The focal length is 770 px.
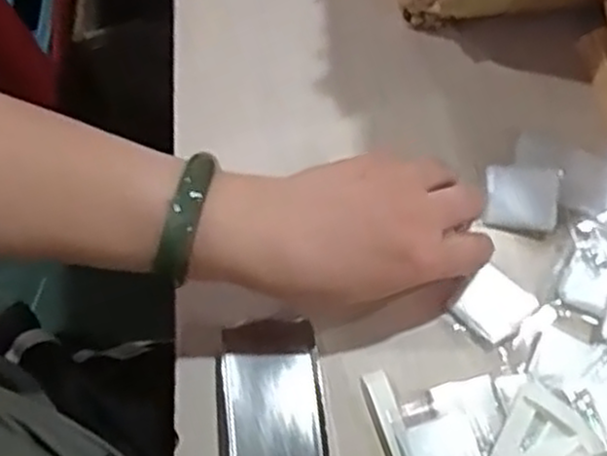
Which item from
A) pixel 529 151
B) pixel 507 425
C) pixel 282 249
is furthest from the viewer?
pixel 529 151

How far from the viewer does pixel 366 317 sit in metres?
0.45

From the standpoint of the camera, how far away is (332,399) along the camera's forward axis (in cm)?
44.4

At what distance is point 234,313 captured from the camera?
1.472 ft

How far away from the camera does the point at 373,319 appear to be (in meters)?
0.45

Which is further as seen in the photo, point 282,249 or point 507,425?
point 507,425

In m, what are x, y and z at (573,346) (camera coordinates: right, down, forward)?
(0.156, 0.068, 0.440)

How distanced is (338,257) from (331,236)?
0.038 ft

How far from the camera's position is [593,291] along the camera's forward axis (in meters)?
0.45

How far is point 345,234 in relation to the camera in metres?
0.39

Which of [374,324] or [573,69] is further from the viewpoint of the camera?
[573,69]

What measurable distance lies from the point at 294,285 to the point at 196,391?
0.325ft

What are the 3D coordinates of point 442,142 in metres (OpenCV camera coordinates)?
(0.089, -0.054, 0.491)

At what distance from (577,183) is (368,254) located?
0.16 metres

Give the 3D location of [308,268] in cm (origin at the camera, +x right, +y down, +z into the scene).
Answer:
(0.3, 2.0, 38.7)

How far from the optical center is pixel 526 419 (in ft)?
1.40

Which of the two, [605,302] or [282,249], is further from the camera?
[605,302]

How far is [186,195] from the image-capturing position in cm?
37.6

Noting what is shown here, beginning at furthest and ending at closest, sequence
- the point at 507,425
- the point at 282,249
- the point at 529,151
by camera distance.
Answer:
the point at 529,151 > the point at 507,425 > the point at 282,249

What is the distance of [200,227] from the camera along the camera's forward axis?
0.37 metres

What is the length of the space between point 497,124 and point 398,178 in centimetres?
12.0

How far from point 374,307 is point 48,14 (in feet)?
2.72

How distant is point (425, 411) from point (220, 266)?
0.15 metres
